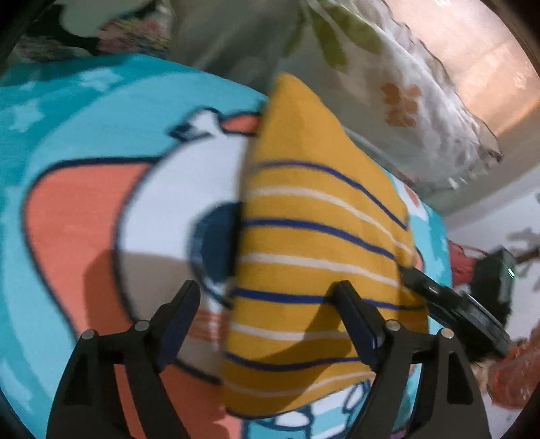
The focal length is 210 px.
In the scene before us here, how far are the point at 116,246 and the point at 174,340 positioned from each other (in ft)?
0.247

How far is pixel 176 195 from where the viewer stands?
0.138 meters

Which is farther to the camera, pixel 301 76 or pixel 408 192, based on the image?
pixel 408 192

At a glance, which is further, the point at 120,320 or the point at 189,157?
the point at 189,157

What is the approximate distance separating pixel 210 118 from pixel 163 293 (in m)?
0.161

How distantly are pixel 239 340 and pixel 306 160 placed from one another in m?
0.125

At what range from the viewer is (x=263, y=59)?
0.218 m

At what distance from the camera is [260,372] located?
0.095 metres

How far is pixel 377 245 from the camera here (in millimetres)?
163

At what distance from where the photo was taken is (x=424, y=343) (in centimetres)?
5.6

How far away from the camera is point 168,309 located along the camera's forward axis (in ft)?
0.260

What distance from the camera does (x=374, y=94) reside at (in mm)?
211

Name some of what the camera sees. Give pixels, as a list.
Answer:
- cartoon blanket (84, 216)

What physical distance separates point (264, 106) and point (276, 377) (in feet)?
0.889

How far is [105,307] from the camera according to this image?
90 millimetres

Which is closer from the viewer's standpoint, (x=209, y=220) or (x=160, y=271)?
(x=160, y=271)

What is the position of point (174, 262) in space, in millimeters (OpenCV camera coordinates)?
(-60, 23, 123)

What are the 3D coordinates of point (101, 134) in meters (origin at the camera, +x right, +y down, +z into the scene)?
(-0.135, -0.075, 0.117)
